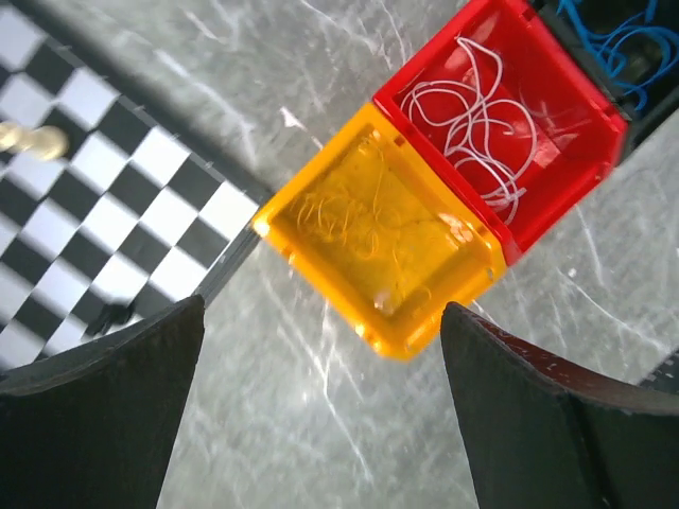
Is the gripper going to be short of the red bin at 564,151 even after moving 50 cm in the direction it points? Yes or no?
no

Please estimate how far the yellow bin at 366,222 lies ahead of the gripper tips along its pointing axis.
about 0.181 m

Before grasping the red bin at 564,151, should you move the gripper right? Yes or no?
yes

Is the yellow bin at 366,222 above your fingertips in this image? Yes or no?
yes

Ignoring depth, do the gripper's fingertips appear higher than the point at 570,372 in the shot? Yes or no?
yes

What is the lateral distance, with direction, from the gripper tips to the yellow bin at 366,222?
0.029 m right

